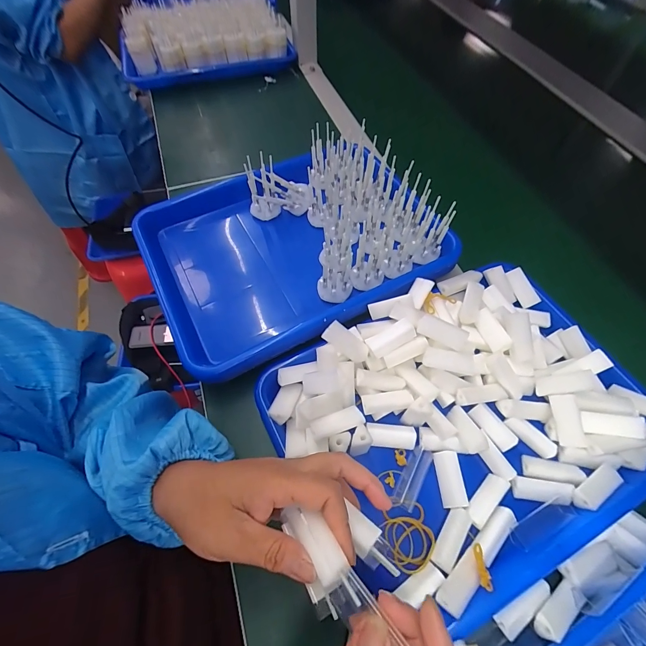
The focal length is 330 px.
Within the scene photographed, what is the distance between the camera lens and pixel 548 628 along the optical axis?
9.21 inches

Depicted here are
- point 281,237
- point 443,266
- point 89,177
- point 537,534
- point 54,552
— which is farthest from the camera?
point 89,177

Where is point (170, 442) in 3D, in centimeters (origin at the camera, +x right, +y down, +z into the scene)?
(-10.7, 8.4, 23.4)

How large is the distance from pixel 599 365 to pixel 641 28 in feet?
3.760

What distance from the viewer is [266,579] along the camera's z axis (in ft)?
0.942

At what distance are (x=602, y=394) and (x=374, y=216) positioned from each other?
0.999 feet

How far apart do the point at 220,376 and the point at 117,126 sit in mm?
900

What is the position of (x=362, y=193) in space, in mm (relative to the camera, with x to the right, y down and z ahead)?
(51, -166, 427)

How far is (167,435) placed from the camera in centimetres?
23.4

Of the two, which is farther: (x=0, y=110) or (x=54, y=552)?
(x=0, y=110)

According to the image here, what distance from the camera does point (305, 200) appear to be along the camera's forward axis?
426 millimetres

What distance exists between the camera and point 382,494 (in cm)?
23.2

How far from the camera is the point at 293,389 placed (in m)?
0.325

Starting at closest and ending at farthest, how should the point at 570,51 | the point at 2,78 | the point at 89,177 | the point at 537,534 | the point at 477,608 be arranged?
the point at 477,608, the point at 537,534, the point at 2,78, the point at 89,177, the point at 570,51

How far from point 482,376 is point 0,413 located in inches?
15.69

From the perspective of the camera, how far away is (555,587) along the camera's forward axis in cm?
25.3

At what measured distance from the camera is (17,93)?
783mm

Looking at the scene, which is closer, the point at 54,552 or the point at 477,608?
the point at 54,552

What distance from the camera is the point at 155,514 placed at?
224mm

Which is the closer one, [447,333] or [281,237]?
[447,333]

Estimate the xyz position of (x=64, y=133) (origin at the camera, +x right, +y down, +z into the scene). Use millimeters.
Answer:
(-655, -480, 842)

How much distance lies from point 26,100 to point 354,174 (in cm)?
89.7

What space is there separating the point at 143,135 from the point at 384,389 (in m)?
1.000
